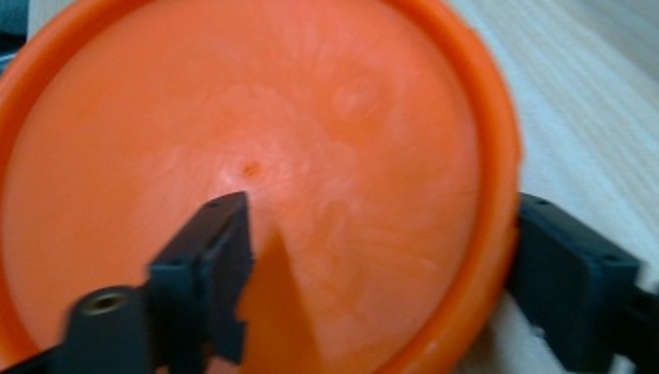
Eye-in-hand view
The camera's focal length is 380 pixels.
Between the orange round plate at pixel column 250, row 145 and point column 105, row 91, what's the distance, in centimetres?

5 cm

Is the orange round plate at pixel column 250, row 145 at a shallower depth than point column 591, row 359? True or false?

false

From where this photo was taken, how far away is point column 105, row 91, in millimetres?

117 mm

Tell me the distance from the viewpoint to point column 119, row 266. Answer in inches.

4 in

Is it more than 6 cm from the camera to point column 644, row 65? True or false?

true

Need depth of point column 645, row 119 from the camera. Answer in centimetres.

12 cm

